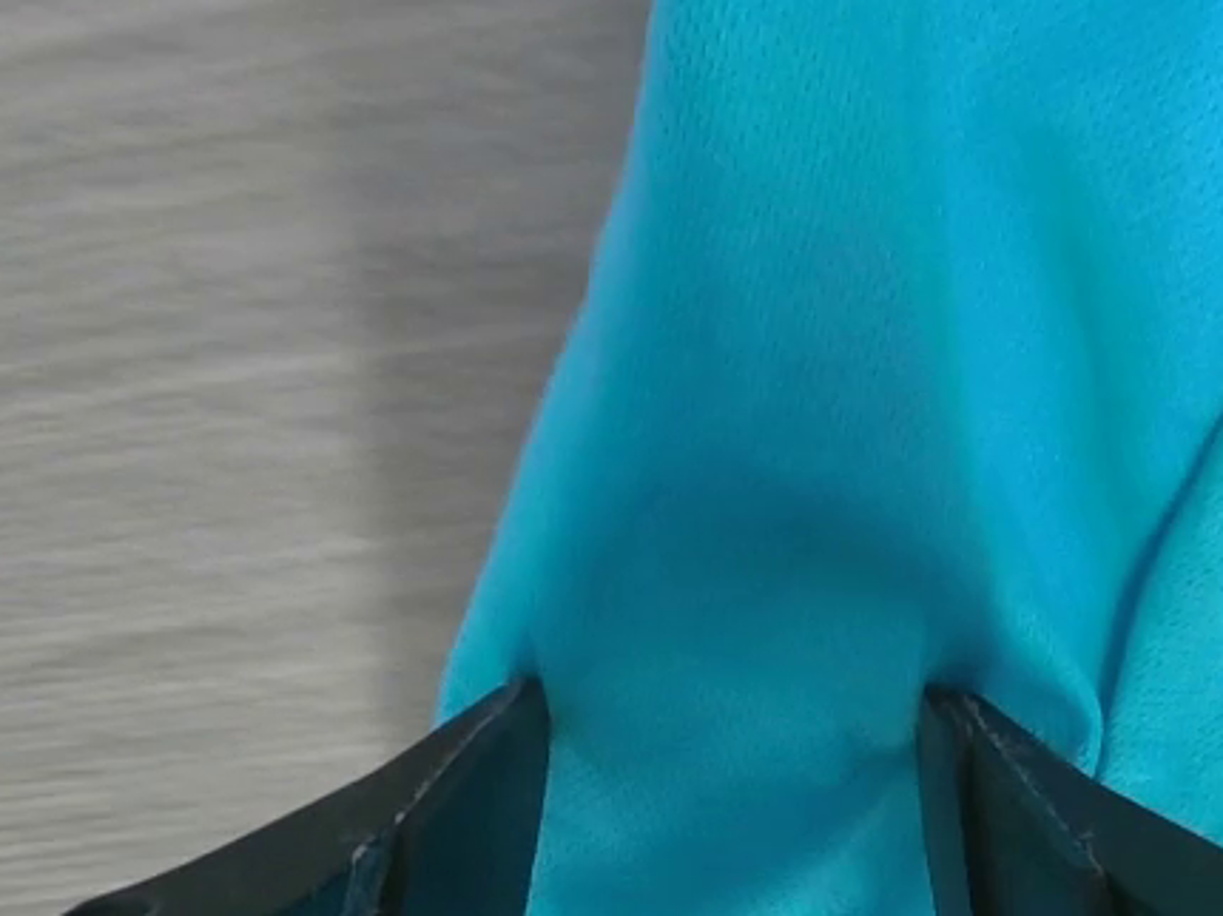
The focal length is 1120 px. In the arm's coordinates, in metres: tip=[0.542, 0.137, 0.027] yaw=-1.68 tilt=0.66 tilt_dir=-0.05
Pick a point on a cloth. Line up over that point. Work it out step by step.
Cloth: pixel (1119, 325)
Spot straight below the gripper: (734, 696)
Gap right in the picture ≈ 0.050 m
Gap up in the picture ≈ 0.052 m
Picture right, in the arm's axes = (cos(yaw), sin(yaw)) = (cos(-1.68), sin(-1.68)) = (-0.109, -0.994)
Picture up, in the arm's axes = (-sin(yaw), cos(yaw)) = (0.994, -0.109)
Move = gap right × picture right + gap up × picture up = 0.050 × (-0.109, -0.994) + 0.052 × (0.994, -0.109) = (0.046, -0.055) m
New position = tip + move = (0.542, 0.137) + (0.046, -0.055) = (0.588, 0.082) m
Length of the move = √(0.046² + (-0.055)²) = 0.072 m
Already lined up (within 0.02 m)? 0.072 ≥ 0.02, so no
